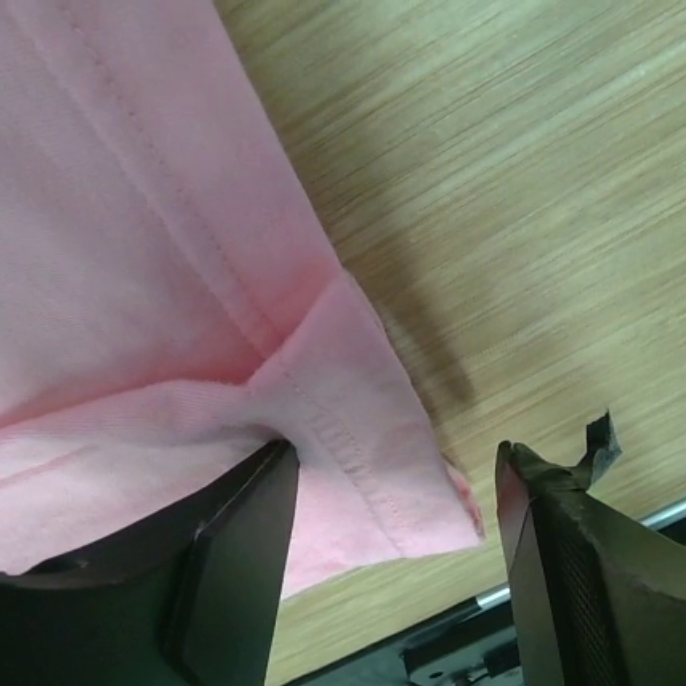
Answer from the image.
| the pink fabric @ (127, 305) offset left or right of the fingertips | left 49 mm |
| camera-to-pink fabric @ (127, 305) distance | 115 mm |
